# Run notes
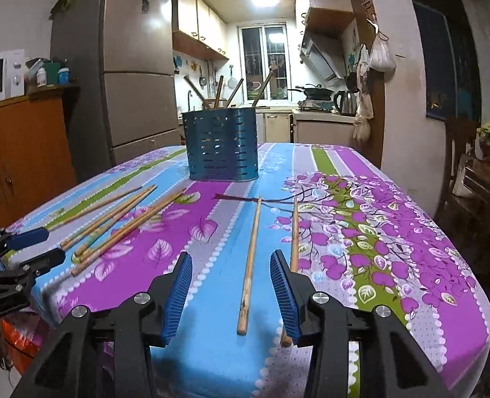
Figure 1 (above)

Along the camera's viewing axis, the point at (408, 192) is 49 in out.
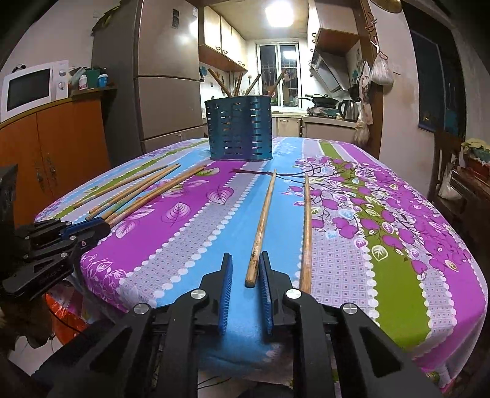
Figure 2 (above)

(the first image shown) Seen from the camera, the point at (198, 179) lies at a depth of 17 in.
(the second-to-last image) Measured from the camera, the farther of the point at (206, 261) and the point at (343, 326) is the point at (206, 261).
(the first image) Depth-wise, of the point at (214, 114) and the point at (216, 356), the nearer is the point at (216, 356).
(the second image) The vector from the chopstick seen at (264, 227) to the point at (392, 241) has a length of 5 in.
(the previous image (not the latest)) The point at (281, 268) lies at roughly 4 in from the camera.
